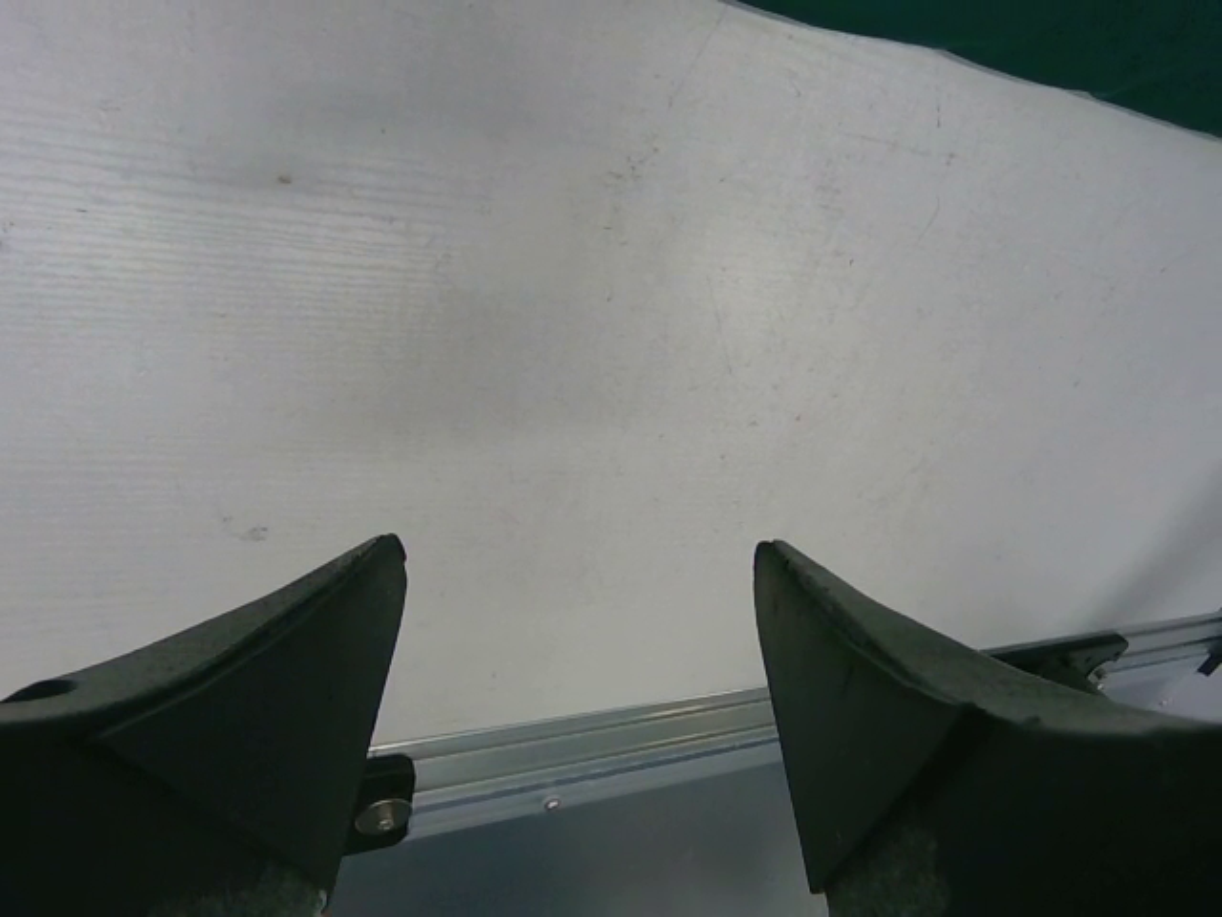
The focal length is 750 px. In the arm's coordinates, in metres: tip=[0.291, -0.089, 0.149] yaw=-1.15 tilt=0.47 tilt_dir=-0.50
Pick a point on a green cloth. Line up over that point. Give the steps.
Green cloth: pixel (1142, 56)
Spot straight below the gripper: (449, 303)
Error right in the image ≈ 0.246 m
Error up in the image ≈ 0.068 m
Image right, in the arm's axes = (cos(yaw), sin(yaw)) = (cos(-1.15), sin(-1.15)) = (0.408, -0.913)
Image up, in the arm's axes = (-sin(yaw), cos(yaw)) = (0.913, 0.408)
Move = error right × image right + error up × image up = 0.246 × (0.408, -0.913) + 0.068 × (0.913, 0.408) = (0.162, -0.197) m
New position = tip + move = (0.291, -0.089) + (0.162, -0.197) = (0.453, -0.286) m
Length of the move = √(0.162² + (-0.197)²) = 0.255 m
Lined up to begin with (within 0.02 m)? 0.255 ≥ 0.02, so no
